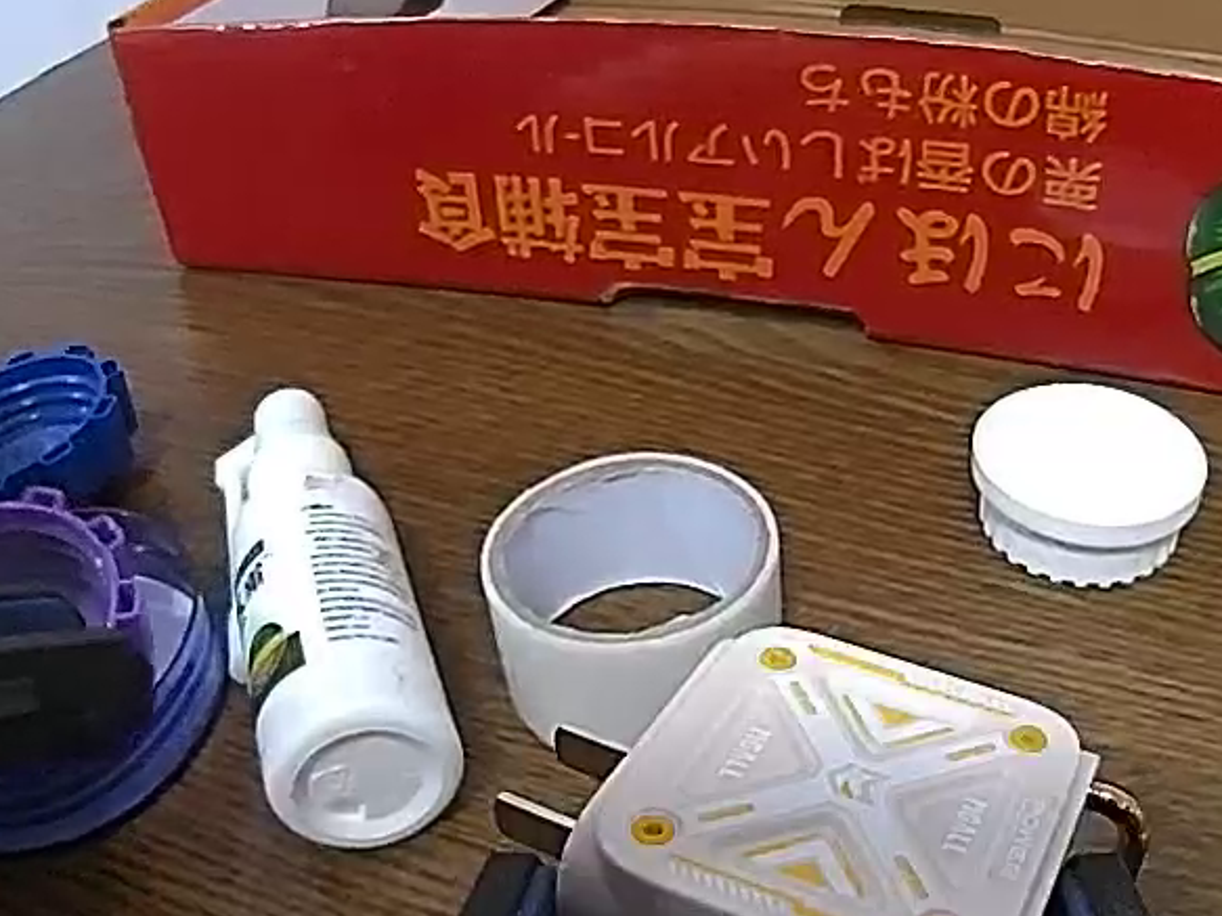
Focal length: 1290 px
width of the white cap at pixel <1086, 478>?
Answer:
1.6 inches
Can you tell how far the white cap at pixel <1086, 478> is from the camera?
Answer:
8.3 inches
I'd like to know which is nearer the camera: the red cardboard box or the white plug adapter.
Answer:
The white plug adapter
